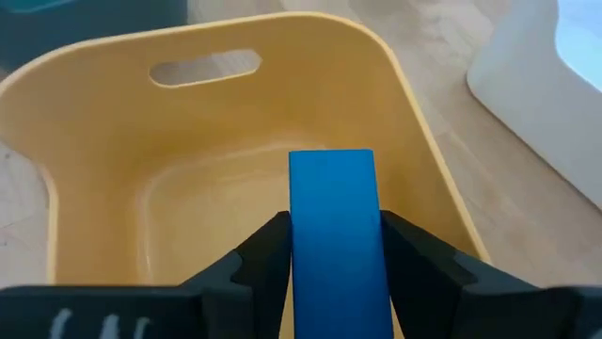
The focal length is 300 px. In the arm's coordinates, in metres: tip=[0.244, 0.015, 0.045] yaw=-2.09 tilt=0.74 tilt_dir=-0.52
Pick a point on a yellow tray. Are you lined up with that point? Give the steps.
Yellow tray: pixel (112, 141)
Going straight down, the gripper lands at: (331, 221)
Offset right in the image: about -0.099 m
Offset up in the image: about 0.041 m
Image right, in the arm's axes = (cos(yaw), sin(yaw)) = (cos(-2.09), sin(-2.09)) = (-0.496, -0.868)
Image up, in the arm's axes = (-sin(yaw), cos(yaw)) = (0.868, -0.496)
Move = offset right * image right + offset up * image up = -0.099 * (-0.496, -0.868) + 0.041 * (0.868, -0.496) = (0.085, 0.066) m
Target = tip + move = (0.244, 0.015) + (0.085, 0.066) = (0.329, 0.081) m
Distance to move = sqrt(0.085^2 + 0.066^2) = 0.108 m
Lined up (within 0.02 m)? 0.108 >= 0.02, so no
